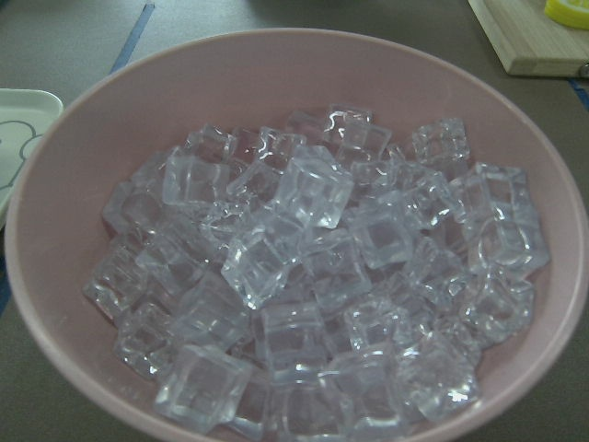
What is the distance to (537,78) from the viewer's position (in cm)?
37.5

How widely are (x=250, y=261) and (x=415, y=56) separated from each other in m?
0.12

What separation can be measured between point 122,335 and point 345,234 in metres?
0.10

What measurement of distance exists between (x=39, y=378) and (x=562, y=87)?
0.43 m

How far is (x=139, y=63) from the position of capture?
19.9cm

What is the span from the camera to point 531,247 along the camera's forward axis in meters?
0.16

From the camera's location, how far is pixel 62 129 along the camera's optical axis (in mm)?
173

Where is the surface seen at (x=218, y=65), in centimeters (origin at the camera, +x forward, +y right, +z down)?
(21.8, -3.9, -8.0)

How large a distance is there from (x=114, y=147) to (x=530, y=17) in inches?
16.30

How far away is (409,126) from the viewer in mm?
222

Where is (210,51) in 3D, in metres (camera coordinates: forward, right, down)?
(0.213, -0.042, -0.086)

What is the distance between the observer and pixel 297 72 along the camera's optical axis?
226 mm

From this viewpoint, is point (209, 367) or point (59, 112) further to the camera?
point (59, 112)

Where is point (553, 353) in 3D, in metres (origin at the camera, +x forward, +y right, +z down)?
(0.117, 0.071, 0.036)

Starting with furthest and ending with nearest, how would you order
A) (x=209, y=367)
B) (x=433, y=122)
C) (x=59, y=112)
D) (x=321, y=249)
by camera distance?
1. (x=59, y=112)
2. (x=433, y=122)
3. (x=321, y=249)
4. (x=209, y=367)

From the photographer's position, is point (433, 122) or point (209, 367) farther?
point (433, 122)

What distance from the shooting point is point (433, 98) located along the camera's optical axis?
0.21 meters

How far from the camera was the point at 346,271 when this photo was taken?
0.18 meters

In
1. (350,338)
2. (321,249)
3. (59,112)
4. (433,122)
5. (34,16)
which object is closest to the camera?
(350,338)

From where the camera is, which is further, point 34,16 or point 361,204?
point 34,16

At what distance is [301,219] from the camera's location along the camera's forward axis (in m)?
0.18

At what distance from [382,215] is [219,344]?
0.09 m
